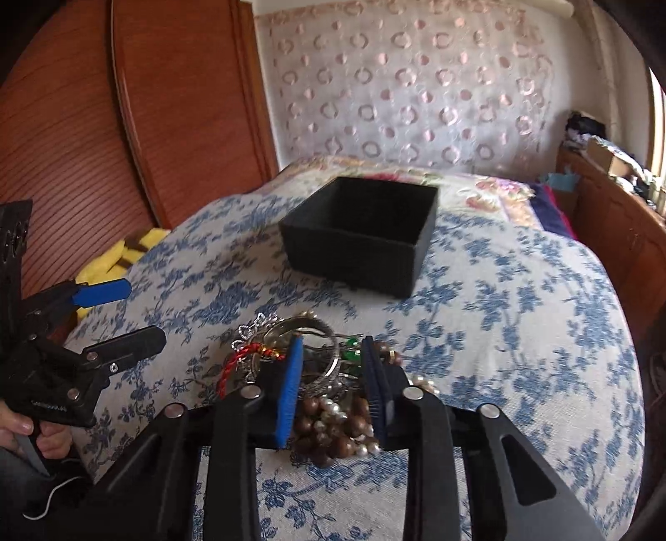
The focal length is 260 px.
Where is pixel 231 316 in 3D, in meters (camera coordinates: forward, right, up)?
(0.227, -0.094, -0.034)

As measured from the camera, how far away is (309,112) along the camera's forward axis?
1859mm

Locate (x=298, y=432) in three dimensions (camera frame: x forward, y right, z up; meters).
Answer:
(0.135, -0.020, -0.092)

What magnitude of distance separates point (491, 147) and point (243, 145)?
5.745 ft

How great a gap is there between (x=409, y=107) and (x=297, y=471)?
2.124 metres

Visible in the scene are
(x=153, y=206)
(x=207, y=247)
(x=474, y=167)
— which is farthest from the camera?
(x=474, y=167)

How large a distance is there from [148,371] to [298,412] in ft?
0.508

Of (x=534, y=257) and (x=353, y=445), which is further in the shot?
(x=534, y=257)

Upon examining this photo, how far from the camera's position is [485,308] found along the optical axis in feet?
0.639

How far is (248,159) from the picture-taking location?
1.189 m

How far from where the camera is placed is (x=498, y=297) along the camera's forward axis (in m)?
0.201

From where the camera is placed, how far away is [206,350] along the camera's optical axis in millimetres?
199

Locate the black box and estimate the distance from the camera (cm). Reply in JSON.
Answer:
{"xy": [362, 237], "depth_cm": 19.4}

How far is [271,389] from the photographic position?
81 millimetres

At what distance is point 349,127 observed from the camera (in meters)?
1.846

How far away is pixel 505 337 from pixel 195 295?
30.7cm

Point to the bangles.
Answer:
(321, 358)

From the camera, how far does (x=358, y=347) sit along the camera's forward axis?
6.64 inches

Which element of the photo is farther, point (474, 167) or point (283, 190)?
point (474, 167)
